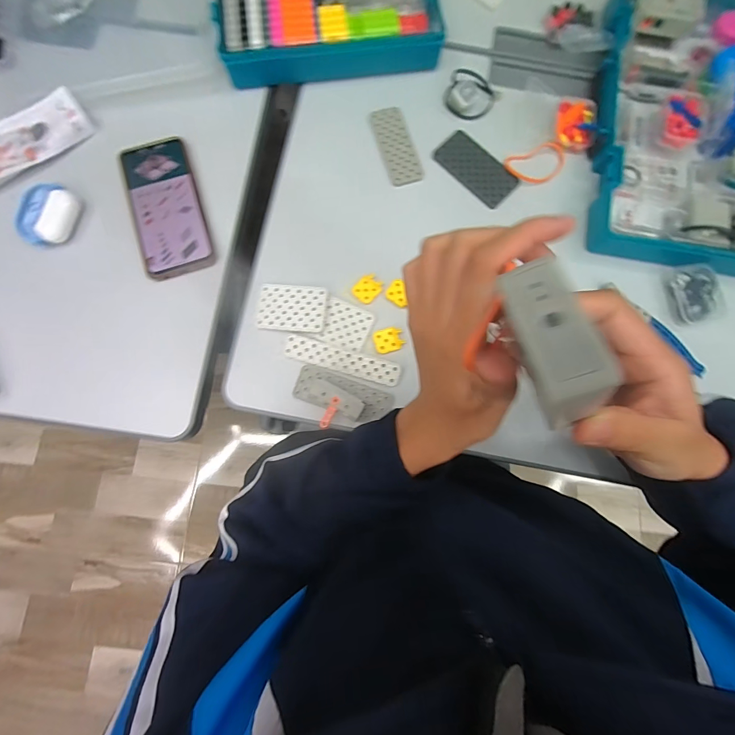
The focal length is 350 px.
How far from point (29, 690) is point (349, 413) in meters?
1.225

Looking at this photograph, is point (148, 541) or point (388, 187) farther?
point (148, 541)

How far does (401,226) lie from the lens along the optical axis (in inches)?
17.22

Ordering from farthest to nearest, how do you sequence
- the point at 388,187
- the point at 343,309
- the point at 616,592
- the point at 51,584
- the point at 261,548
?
the point at 51,584
the point at 388,187
the point at 343,309
the point at 261,548
the point at 616,592

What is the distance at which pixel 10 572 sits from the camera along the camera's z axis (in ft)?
2.901

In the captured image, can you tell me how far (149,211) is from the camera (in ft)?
1.272

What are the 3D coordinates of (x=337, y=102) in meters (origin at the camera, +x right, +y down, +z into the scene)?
(-0.037, -0.320, 0.425)

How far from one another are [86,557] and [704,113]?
143.0 centimetres

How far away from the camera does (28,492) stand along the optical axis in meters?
0.917

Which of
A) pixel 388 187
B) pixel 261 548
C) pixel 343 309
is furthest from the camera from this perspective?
pixel 388 187

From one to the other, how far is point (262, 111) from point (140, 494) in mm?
962

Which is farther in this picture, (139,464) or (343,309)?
(139,464)

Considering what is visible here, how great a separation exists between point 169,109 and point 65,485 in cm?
99.6

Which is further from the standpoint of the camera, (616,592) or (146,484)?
(146,484)

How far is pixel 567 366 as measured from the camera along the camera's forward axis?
107 mm

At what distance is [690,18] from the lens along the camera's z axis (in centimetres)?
40.6

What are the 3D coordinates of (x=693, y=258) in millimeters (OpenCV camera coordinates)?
(359, -120, 386)

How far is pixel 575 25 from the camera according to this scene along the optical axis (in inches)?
17.08

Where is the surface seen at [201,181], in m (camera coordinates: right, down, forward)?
(-0.189, -0.212, 0.400)

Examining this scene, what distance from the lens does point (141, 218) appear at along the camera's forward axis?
38.6 centimetres

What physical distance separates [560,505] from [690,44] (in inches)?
22.74

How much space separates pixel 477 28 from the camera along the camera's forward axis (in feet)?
1.462

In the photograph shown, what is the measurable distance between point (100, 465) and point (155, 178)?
2.858ft
